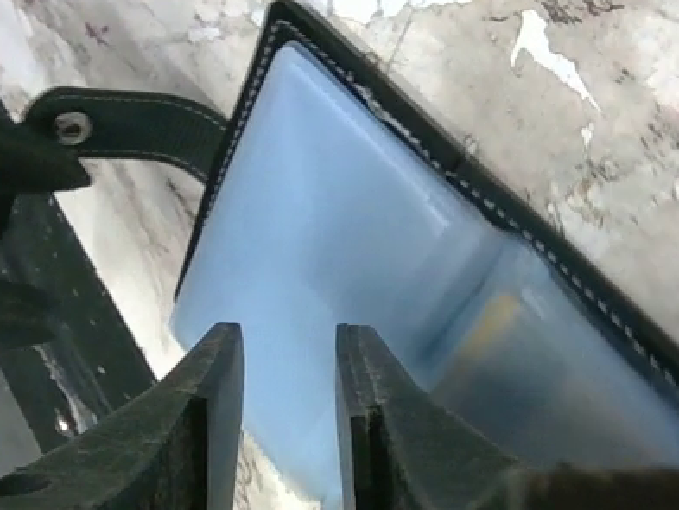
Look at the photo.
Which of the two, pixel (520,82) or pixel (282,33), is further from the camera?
pixel (282,33)
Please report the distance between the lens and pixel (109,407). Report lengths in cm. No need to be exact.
29 centimetres
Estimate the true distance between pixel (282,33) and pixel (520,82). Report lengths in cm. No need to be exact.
6 centimetres
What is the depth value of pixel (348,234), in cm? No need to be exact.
15 centimetres
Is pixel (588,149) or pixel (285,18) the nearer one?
pixel (588,149)
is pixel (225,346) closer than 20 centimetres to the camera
yes
